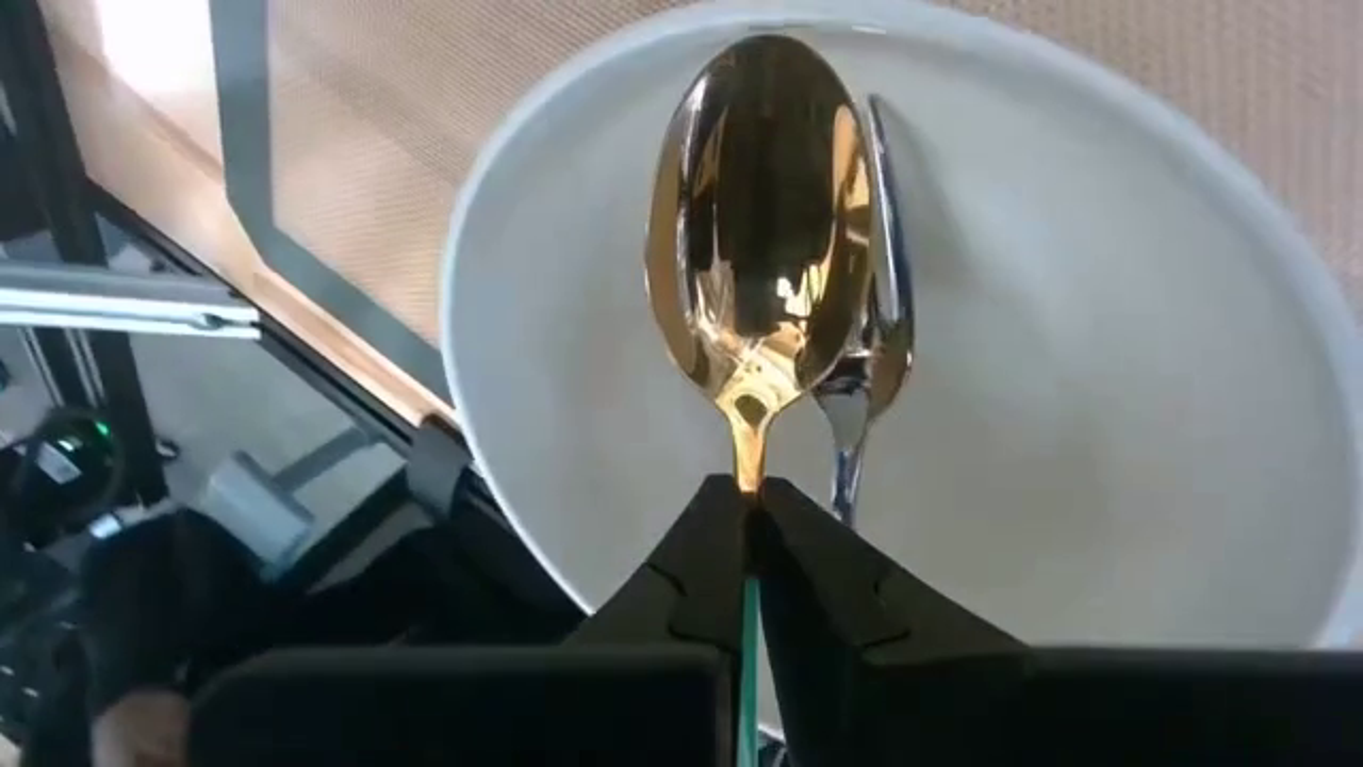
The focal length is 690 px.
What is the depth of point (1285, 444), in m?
0.139
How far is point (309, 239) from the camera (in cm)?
26.3
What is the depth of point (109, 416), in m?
0.429
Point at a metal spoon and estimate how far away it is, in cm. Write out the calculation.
Pixel: (759, 220)
Opposite edges: (645, 261), (871, 272)
Apparent size = √((871 − 645)² + (272 − 261)²) = 226 px
Real size ≈ 3.5 cm
Distance = focal length × real size ÷ apparent size = 690 × 3.5 ÷ 226 = 10.7 cm
